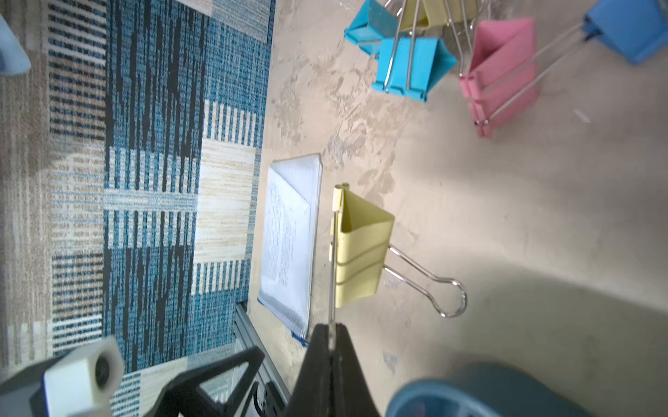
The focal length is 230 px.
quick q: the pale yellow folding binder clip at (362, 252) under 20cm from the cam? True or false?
True.

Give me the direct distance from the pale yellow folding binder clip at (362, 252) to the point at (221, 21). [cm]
I'd say 55cm.

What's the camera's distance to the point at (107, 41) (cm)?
Depth: 38cm.

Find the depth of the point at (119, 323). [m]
That's 0.46m.

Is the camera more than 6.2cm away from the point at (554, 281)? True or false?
True.

